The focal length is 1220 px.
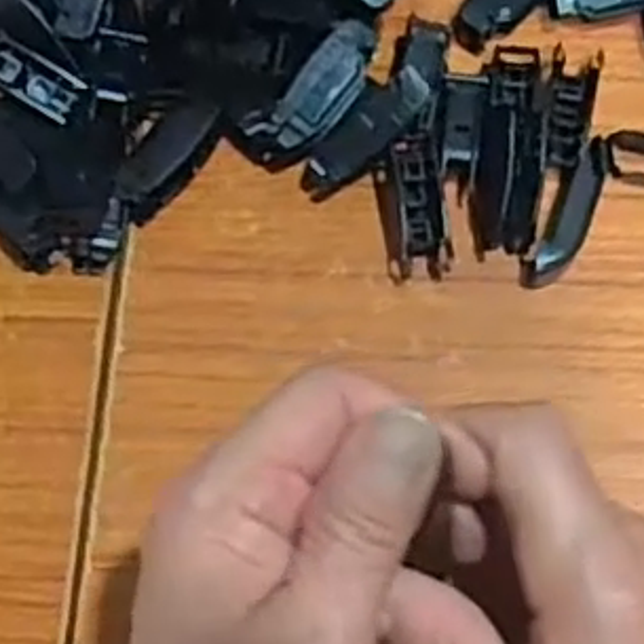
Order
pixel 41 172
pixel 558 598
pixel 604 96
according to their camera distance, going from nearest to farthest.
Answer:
pixel 558 598, pixel 41 172, pixel 604 96

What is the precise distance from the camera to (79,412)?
1.311 feet

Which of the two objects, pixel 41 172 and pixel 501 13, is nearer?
pixel 41 172

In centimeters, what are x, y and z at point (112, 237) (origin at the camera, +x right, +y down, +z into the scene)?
(-6.9, -2.8, 40.9)

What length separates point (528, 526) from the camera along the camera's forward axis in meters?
0.28

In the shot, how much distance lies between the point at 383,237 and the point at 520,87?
7.2 cm

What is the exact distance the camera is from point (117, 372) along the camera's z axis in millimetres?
403

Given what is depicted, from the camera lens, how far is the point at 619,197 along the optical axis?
0.42 m

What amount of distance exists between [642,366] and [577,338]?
0.02 metres

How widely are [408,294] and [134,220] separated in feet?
0.32

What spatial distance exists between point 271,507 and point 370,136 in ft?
0.57

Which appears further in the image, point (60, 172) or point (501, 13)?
point (501, 13)

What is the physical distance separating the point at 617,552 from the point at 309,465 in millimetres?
72

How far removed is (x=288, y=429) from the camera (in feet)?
0.91

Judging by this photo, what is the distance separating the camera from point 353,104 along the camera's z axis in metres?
0.41

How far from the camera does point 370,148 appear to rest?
0.41 m

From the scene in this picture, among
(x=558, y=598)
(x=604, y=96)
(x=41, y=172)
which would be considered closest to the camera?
(x=558, y=598)

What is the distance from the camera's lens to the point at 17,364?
407 mm

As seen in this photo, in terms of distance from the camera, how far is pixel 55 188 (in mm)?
398

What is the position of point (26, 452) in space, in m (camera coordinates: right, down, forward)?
(-0.094, 0.042, 0.395)

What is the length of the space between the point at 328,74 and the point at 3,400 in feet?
0.50

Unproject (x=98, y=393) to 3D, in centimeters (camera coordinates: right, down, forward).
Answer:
(-7.3, 2.3, 40.1)

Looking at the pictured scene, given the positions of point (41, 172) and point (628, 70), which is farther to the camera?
point (628, 70)
